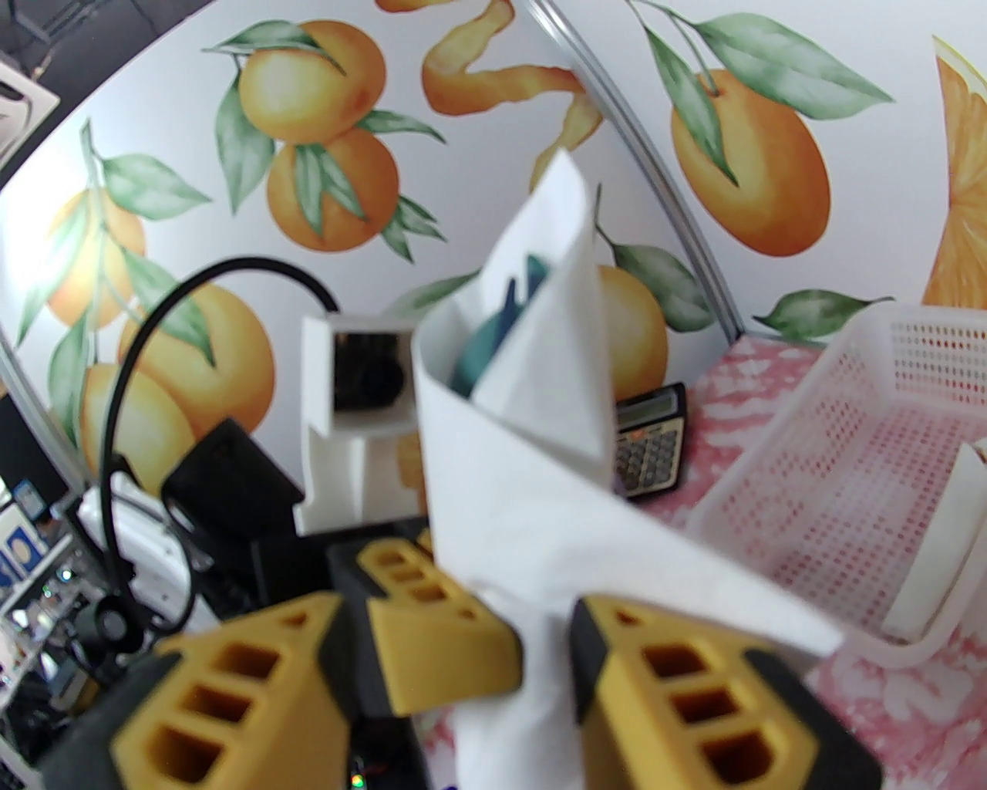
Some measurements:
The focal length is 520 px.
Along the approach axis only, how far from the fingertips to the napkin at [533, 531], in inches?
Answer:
0.6 inches
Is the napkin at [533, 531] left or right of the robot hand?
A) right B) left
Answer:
A) right
